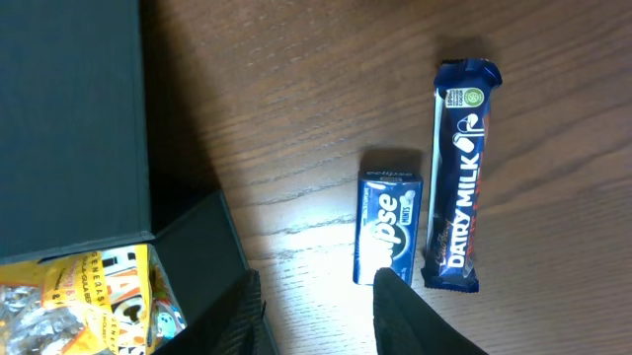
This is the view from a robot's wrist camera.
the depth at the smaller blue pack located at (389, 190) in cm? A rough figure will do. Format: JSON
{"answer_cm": 19}
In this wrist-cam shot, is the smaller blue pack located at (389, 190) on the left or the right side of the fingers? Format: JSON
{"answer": "right"}
